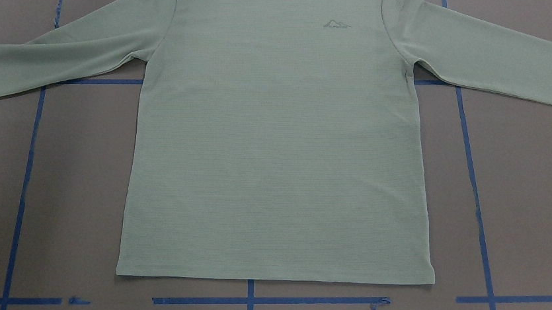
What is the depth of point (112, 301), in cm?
75.6
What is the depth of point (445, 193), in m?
0.824
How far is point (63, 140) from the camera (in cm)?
85.5
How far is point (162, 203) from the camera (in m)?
0.810
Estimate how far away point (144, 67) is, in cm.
89.9
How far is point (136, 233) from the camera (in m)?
0.790
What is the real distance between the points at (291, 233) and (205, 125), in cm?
25.3
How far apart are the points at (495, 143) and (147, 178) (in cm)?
64.1
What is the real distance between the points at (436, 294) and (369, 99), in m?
0.364
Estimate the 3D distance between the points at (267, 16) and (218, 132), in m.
0.270
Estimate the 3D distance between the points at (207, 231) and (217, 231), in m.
0.016
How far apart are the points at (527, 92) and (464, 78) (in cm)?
12.2
